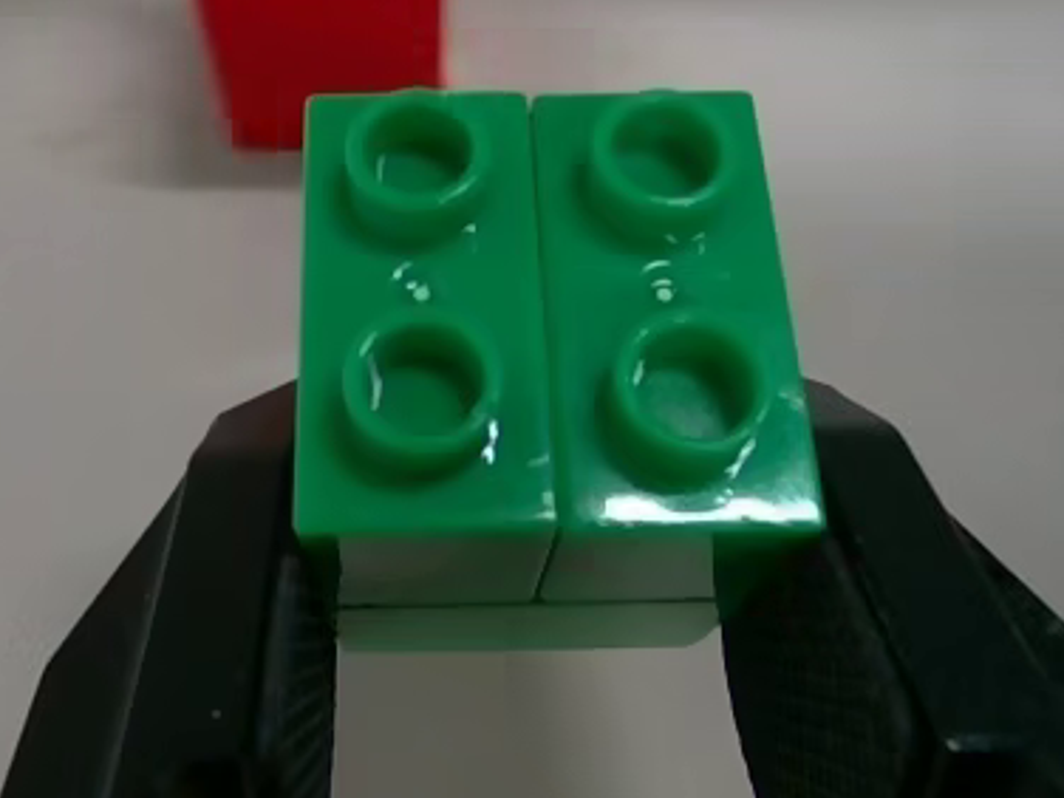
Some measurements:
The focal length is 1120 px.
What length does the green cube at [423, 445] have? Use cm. Around 3.7 centimeters.
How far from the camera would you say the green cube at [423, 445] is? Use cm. Around 6.9 centimeters.
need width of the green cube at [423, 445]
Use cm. Around 1.6 centimeters.
